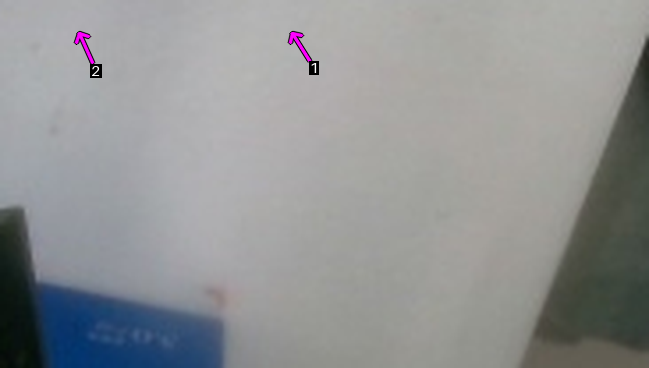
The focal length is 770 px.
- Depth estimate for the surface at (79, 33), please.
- 287 millimetres.
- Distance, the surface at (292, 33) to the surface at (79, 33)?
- About 79 millimetres.
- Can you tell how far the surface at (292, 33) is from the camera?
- 297 millimetres.
